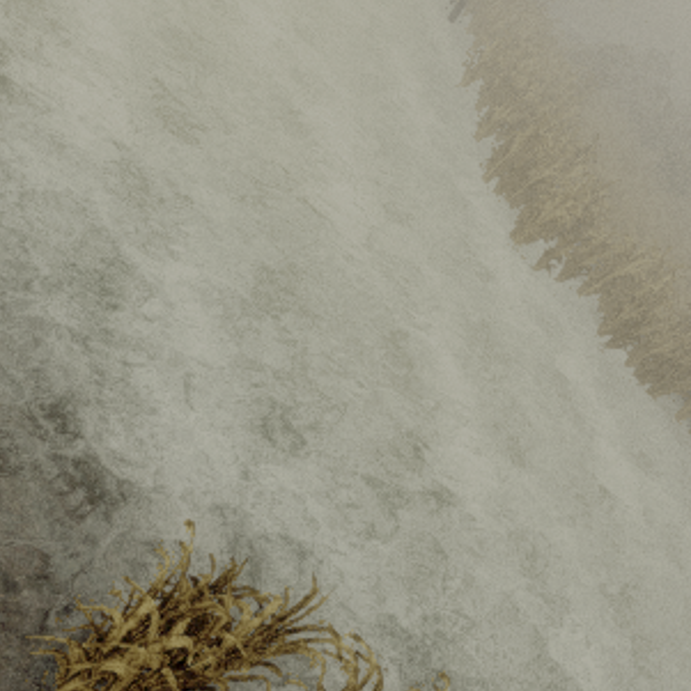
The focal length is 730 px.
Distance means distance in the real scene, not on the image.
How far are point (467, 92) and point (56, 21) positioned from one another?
16012 millimetres

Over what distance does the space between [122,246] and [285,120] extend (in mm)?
6332

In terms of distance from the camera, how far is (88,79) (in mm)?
9875

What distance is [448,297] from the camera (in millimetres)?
14059

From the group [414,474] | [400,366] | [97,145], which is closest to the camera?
[97,145]

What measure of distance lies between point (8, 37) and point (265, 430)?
5954 mm

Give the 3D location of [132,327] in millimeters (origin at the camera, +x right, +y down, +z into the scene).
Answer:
(-2272, -186, 7558)

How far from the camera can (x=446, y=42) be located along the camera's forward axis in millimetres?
26278

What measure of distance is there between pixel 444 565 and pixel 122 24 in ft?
30.5

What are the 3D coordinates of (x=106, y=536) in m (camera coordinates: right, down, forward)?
(-1.99, 1.59, 5.76)

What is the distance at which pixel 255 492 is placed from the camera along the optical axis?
7410mm

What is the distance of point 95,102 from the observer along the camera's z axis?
31.7 ft

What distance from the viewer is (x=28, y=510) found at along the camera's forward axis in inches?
211

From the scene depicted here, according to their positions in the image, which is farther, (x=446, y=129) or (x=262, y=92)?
(x=446, y=129)

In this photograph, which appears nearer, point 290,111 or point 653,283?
point 290,111

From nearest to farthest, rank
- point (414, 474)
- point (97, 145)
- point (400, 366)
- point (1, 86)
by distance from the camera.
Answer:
1. point (1, 86)
2. point (97, 145)
3. point (414, 474)
4. point (400, 366)

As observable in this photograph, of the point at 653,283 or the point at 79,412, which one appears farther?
the point at 653,283

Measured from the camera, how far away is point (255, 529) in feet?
23.2

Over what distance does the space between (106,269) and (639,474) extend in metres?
11.7

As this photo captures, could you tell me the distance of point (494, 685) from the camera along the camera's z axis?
327 inches

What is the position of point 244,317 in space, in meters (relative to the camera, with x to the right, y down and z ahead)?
(-1.30, -0.32, 9.15)
